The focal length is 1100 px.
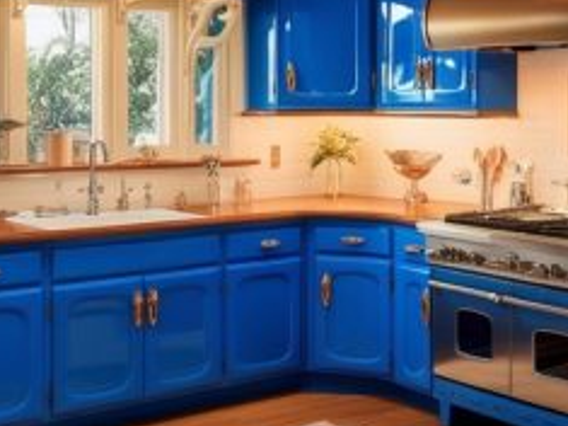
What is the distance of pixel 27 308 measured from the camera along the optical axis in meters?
4.29

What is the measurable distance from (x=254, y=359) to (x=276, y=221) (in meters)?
0.63

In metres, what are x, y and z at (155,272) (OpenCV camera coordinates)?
(-0.54, 0.25, 4.63)

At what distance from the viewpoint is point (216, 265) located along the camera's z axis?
483 cm

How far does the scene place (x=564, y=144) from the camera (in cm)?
481

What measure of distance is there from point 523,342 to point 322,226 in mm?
1198

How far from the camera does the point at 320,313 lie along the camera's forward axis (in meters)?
5.13

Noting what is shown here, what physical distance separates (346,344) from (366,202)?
0.77m

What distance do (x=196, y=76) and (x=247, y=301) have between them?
124 cm

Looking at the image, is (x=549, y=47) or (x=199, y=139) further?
(x=199, y=139)

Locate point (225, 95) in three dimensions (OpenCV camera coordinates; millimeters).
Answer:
(-295, -595, 5550)

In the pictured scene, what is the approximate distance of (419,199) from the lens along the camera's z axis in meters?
5.29

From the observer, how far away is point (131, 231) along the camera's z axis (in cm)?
452

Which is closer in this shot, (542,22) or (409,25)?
(542,22)

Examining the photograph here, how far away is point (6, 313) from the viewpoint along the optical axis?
13.9ft

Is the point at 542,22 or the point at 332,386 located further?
the point at 332,386

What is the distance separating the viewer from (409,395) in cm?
504

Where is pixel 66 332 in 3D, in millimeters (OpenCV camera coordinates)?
(-874, 479, 4406)

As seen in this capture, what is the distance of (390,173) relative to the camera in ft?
18.9

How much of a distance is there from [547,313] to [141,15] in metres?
2.43

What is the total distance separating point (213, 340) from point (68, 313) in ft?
2.40
